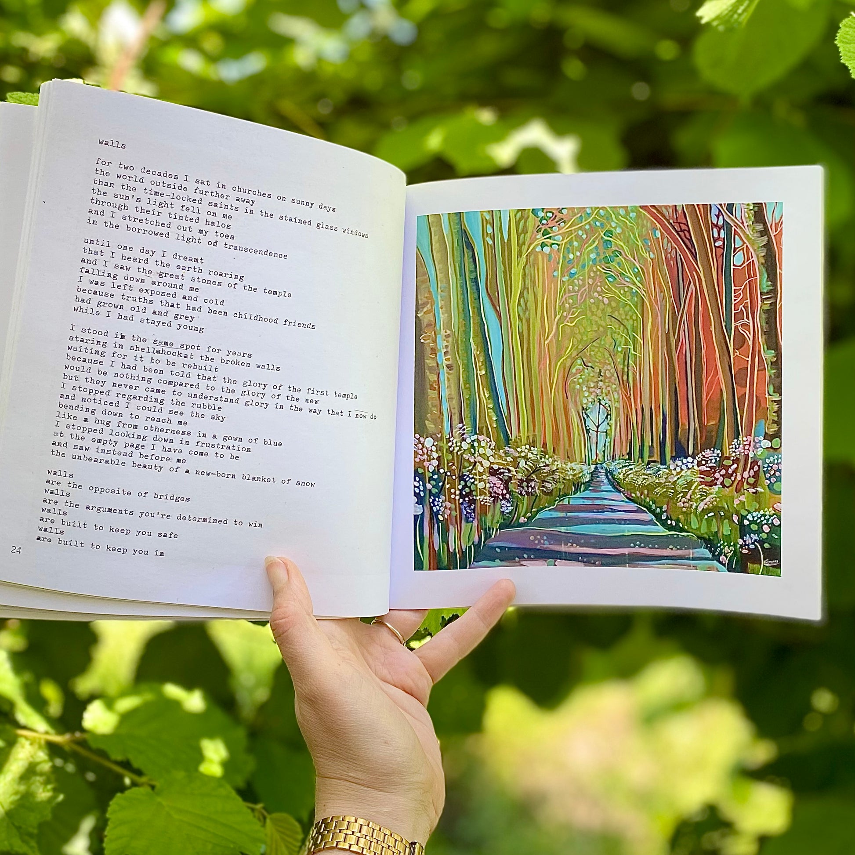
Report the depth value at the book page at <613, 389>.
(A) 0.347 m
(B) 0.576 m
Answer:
B
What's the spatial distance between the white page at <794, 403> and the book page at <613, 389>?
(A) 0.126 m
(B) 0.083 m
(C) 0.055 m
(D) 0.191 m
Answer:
B
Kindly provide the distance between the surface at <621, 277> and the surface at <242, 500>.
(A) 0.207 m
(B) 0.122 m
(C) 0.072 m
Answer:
A
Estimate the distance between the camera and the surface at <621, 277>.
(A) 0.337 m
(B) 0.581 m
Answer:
B
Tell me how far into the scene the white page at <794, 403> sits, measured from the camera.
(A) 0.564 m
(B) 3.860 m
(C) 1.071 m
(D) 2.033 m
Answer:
A
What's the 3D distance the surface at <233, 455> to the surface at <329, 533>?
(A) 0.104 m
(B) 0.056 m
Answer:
B
